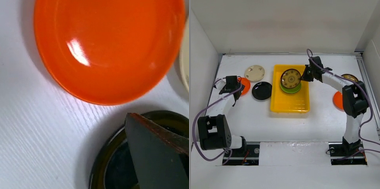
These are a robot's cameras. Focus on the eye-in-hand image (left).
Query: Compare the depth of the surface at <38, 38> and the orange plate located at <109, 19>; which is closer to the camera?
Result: the surface at <38, 38>
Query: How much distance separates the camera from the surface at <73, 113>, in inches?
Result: about 9.5 in
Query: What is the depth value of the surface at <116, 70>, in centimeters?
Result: about 24.8 cm
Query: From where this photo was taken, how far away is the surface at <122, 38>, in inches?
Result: about 9.6 in
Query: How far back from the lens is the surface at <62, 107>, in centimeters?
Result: about 23.4 cm
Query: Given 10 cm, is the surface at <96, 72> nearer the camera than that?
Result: no
